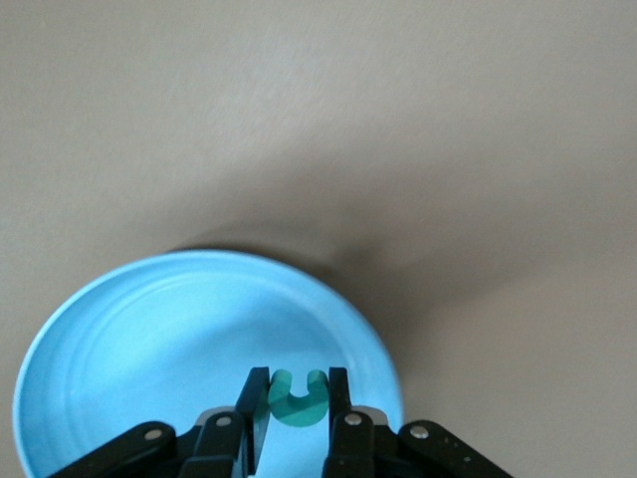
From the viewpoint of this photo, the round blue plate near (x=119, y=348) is twenty-one centimetres away.
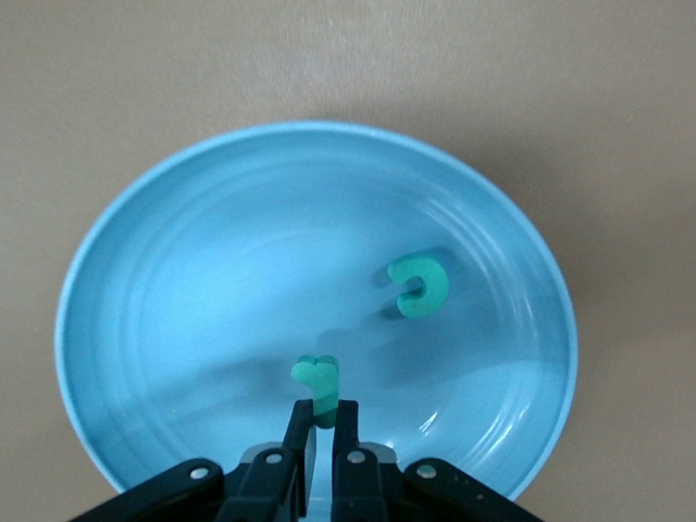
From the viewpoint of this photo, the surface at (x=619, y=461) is twenty-one centimetres away.
